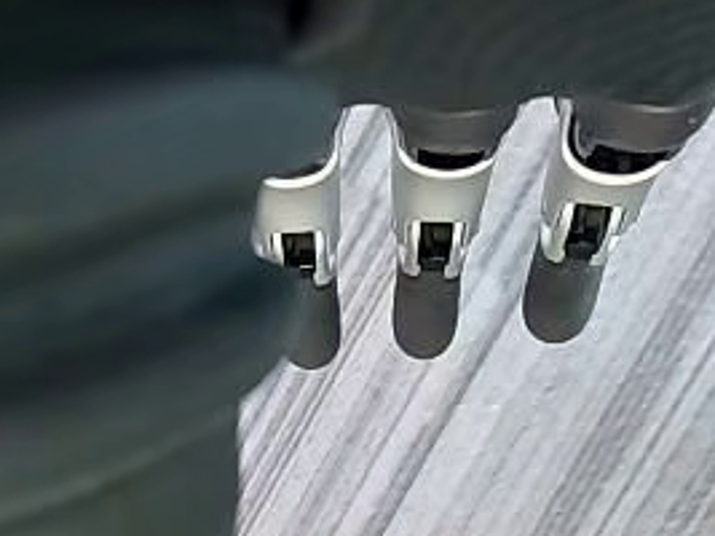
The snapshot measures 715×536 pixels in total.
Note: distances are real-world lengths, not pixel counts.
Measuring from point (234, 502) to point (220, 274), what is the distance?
2.1 cm

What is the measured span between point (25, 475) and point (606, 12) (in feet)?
0.219

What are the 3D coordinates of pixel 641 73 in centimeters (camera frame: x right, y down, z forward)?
(3.1, -2.1, 9.3)

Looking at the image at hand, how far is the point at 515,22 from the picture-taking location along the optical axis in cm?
8.2

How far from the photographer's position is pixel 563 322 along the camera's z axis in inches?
7.42

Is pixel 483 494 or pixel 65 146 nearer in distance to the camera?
pixel 65 146

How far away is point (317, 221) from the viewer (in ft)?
0.510

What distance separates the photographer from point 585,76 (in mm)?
91

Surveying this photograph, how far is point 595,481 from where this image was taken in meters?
0.526

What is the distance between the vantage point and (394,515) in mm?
561

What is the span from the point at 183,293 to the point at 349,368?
0.546 metres

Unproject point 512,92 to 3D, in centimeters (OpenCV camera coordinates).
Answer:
(1.7, -1.8, 9.1)

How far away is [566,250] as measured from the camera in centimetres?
16.6

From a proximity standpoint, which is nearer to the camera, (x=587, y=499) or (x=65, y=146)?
(x=65, y=146)

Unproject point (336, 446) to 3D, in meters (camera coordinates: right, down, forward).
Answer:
(-0.016, 0.132, 0.587)

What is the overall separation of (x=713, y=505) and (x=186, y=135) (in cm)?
53.4

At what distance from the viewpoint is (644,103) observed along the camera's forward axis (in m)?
0.099

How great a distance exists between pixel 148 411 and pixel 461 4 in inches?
1.82

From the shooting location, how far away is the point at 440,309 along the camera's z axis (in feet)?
0.633

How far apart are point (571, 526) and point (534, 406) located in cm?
8.6
